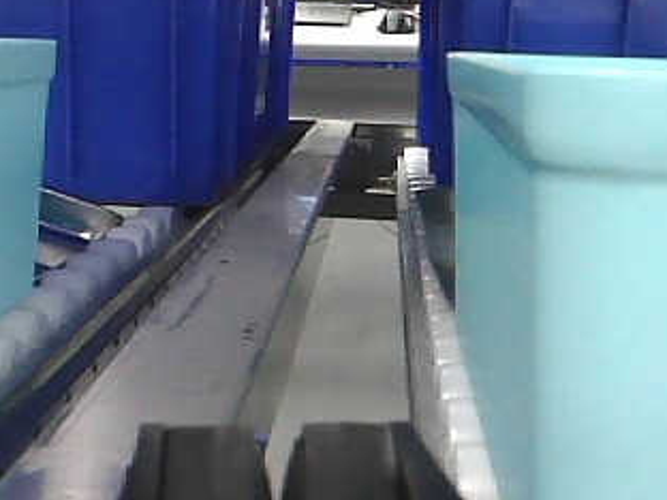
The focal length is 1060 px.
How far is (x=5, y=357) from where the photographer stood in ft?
1.260

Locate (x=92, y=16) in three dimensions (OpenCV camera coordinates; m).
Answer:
(-0.137, -0.133, 0.591)

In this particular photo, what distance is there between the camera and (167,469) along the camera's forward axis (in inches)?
4.06

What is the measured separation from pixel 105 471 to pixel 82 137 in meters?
0.355

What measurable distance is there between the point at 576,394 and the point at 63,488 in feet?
0.452

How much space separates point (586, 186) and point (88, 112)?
0.446m

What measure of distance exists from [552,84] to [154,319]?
0.248m

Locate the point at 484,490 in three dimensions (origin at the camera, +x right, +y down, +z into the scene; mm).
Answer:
(38, 62, 277)

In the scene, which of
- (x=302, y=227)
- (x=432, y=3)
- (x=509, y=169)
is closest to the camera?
(x=509, y=169)

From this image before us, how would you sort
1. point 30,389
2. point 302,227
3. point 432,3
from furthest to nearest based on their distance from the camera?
point 432,3 > point 302,227 > point 30,389

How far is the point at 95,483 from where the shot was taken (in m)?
0.282

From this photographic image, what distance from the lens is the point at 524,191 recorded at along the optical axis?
228mm

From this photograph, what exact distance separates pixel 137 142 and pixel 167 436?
0.517 metres

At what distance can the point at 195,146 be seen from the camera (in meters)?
0.621

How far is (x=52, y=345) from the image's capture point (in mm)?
417

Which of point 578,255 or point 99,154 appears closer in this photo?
point 578,255

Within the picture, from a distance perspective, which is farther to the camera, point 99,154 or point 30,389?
point 99,154

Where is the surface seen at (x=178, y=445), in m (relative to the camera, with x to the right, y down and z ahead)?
(-0.016, 0.020, 0.108)

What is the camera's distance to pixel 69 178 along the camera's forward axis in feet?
2.023

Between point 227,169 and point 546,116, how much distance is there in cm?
47.2

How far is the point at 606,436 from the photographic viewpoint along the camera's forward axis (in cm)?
22.2

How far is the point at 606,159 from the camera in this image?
0.674 feet
